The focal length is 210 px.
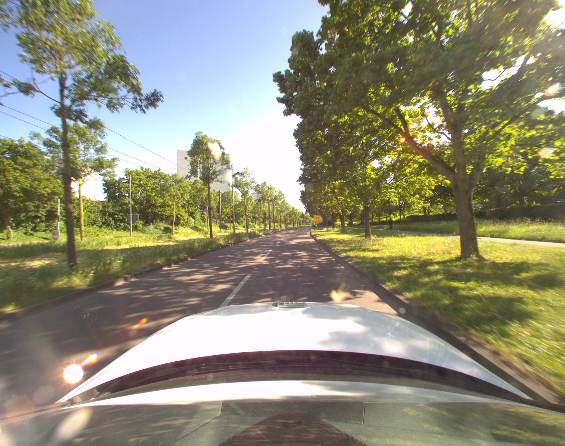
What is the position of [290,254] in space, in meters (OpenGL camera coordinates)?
(0.19, -1.61, -10.57)

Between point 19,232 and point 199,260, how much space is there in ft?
98.2

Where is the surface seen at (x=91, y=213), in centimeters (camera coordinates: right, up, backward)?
(-3056, 131, -3320)

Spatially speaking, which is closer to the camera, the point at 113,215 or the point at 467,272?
the point at 467,272

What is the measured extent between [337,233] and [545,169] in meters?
18.0

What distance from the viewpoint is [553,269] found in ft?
14.4

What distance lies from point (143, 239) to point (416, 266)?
68.7 feet

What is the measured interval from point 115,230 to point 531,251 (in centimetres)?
4692

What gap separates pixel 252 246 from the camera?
14689mm

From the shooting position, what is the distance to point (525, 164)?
861 centimetres

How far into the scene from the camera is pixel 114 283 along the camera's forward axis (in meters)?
5.48

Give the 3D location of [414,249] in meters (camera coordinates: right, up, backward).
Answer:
(5.41, -1.14, -8.93)

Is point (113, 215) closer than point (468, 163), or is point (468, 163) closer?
point (468, 163)

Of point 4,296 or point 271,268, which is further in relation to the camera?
point 271,268

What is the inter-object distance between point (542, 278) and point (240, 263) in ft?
26.7

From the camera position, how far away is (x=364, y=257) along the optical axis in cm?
772

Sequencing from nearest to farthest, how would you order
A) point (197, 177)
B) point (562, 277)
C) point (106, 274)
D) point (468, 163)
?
point (562, 277) < point (106, 274) < point (468, 163) < point (197, 177)

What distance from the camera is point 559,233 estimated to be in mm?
11086

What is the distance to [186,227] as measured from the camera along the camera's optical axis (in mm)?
50440

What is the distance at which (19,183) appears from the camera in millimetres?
20525

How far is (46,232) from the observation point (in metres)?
26.3

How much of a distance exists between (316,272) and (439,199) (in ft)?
163

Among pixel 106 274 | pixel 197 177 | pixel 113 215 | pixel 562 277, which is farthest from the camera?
pixel 113 215
